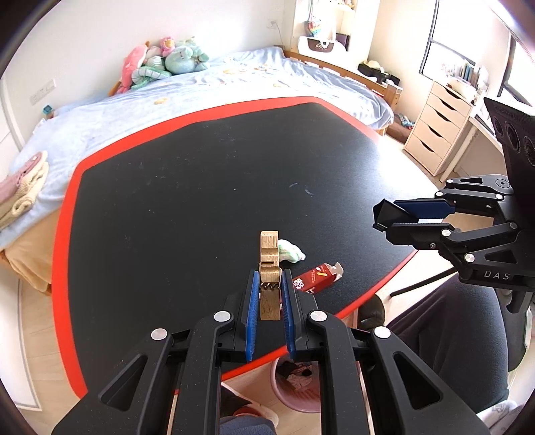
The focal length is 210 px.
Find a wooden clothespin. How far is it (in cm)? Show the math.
Position in the image: (270, 271)
Edges: (269, 231), (269, 320)
Span in the image = 320 - 231 = 89 px
Real span ≈ 5.7 cm
Distance from the camera = focal length × real span / span in the image = 210 × 5.7 / 89 = 13.4 cm
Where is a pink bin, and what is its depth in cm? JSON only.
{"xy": [305, 401], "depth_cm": 37.5}
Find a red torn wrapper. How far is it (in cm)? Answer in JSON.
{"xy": [313, 281], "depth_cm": 20.1}
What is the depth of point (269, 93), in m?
0.69
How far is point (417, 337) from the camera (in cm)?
27.3
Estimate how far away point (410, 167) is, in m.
0.37
